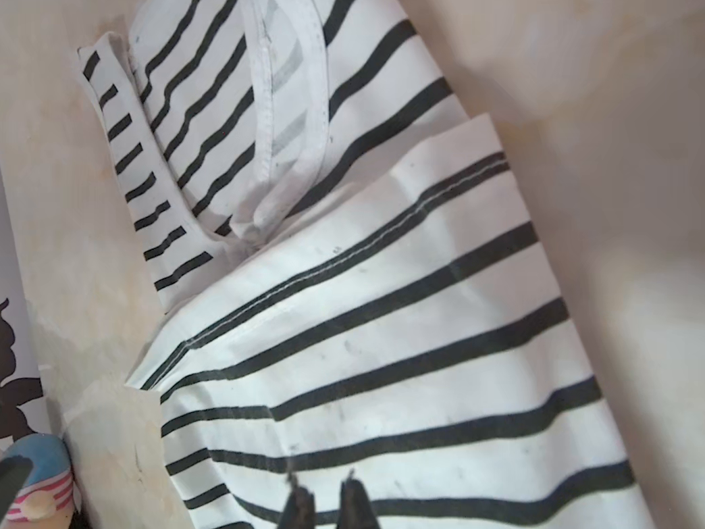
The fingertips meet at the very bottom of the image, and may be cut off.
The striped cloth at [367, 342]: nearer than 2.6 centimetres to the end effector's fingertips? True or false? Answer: false
